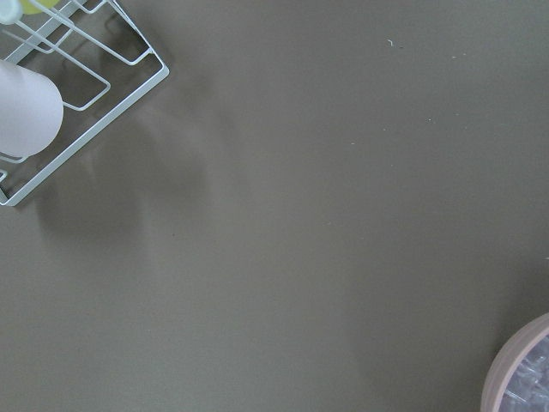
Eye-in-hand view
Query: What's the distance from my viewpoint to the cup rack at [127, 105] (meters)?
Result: 0.417
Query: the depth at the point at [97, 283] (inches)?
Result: 16.2
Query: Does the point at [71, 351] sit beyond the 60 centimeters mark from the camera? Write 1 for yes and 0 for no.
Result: 0
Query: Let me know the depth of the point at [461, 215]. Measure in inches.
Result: 14.5
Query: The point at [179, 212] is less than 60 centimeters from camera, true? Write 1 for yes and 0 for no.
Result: 1
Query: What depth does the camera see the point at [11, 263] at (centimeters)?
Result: 42.5
